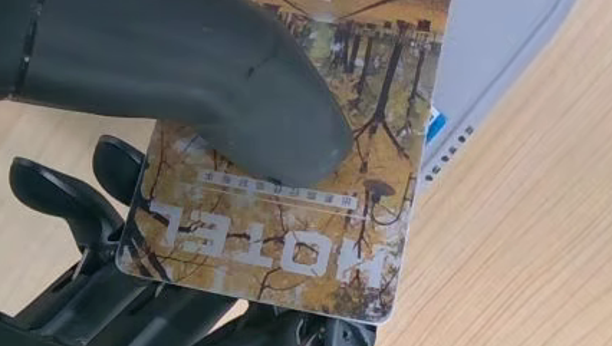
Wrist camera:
- whether the spot at (451, 313) is farther from the viewer than the spot at (342, 27)
Return a boolean.
- true
- Say which is more distant from the camera: the spot at (411, 292) or the spot at (313, 210). Answer in a sentence.
- Between the spot at (411, 292) and the spot at (313, 210), the one lying at greater depth is the spot at (411, 292).
- So how far away from us is the spot at (581, 251) in this picture? Answer in a sentence.
- The spot at (581, 251) lies at roughly 0.232 meters from the camera.
- The spot at (387, 139) is how far from the camera? Answer in a sentence.
- The spot at (387, 139) lies at roughly 0.129 meters from the camera.
- Distance of the spot at (233, 185) from the lens? Answer in a sentence.
- In this image, the depth of the spot at (233, 185) is roughly 0.127 meters.
